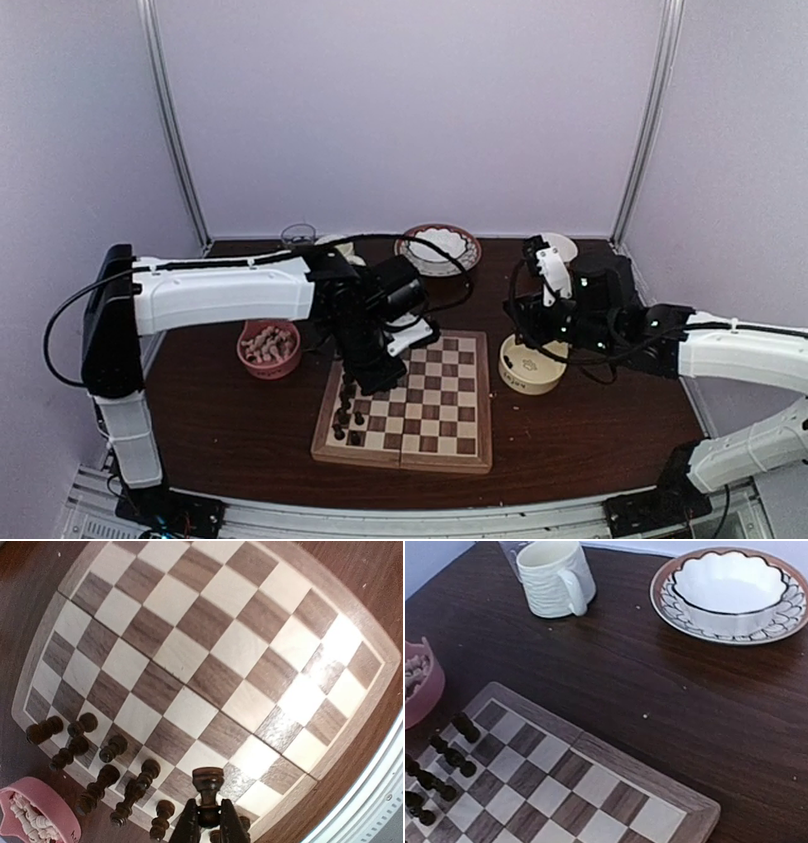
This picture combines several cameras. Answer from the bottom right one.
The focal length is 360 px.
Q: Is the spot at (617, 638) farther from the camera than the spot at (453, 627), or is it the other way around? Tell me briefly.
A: The spot at (453, 627).
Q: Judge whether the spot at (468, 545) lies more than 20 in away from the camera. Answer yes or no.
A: Yes.
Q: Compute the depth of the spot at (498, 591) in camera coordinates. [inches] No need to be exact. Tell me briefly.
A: 23 in or so.
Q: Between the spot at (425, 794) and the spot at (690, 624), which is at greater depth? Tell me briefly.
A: Farther: the spot at (690, 624)
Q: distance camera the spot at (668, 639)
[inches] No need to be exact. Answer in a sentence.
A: The camera is 17 in from the spot at (668, 639).
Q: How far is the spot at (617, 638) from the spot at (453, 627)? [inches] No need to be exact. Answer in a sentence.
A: It comes to 11 in.
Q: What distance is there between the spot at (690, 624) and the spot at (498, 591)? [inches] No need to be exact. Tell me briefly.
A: Close to 14 in.
